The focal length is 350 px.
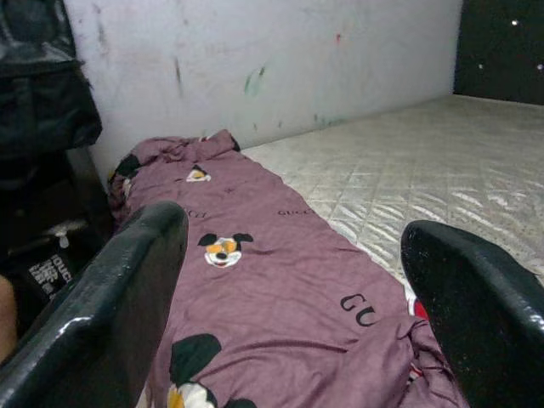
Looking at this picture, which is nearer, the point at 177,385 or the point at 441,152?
the point at 177,385

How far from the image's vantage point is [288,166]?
123.2 cm

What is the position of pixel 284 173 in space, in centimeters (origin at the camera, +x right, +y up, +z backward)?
(3.6, 10.0, -117.2)

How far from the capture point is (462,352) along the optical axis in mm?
74

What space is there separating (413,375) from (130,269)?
0.477 meters

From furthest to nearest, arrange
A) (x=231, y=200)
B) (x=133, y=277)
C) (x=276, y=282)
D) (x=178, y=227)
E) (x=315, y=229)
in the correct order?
(x=231, y=200) > (x=315, y=229) > (x=276, y=282) > (x=178, y=227) > (x=133, y=277)

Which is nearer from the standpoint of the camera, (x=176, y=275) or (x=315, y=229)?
(x=176, y=275)

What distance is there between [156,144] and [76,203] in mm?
404

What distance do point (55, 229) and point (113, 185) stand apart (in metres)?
0.316

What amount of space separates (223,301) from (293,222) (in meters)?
0.285

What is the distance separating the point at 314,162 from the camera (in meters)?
1.234

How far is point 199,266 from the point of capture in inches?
28.95

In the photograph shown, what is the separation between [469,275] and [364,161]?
115.4cm

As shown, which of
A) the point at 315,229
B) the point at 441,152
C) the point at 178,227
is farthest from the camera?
the point at 441,152

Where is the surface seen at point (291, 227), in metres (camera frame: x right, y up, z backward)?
(0.043, -0.057, -0.812)

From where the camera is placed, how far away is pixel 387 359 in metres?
0.422

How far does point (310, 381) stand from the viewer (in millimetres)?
446

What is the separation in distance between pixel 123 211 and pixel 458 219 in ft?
3.347

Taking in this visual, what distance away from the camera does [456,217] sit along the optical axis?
2.614 feet

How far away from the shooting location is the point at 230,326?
56.2 centimetres

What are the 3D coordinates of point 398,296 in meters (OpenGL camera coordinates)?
(0.206, -0.154, -0.567)

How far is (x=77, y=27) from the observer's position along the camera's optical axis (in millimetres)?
1119
